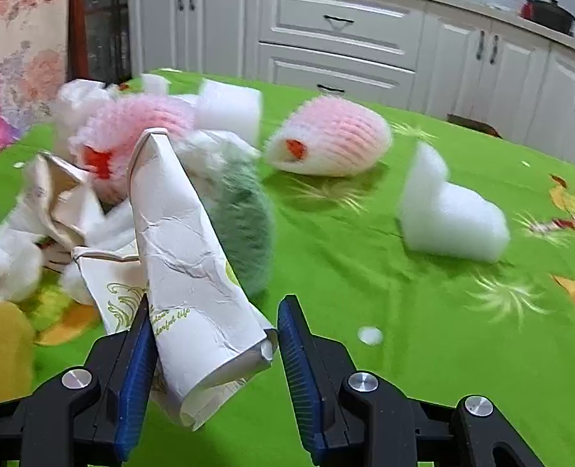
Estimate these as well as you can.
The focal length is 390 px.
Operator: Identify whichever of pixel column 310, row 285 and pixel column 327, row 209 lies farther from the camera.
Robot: pixel column 327, row 209
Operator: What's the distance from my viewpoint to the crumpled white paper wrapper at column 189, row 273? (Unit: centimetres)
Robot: 10.8
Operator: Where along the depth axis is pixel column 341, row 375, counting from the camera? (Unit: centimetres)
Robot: 8.9
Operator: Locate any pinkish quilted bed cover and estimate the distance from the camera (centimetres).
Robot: Pinkish quilted bed cover not visible
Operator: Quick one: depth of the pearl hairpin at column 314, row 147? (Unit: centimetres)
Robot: No pearl hairpin in view
